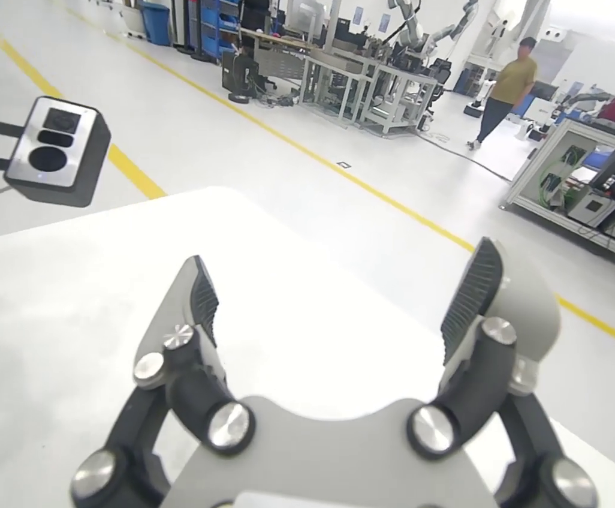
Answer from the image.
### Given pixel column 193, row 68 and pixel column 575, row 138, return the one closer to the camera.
Pixel column 575, row 138

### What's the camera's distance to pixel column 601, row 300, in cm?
174 centimeters

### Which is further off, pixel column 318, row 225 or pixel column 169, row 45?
Pixel column 169, row 45

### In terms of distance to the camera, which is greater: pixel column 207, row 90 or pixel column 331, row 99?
Pixel column 331, row 99

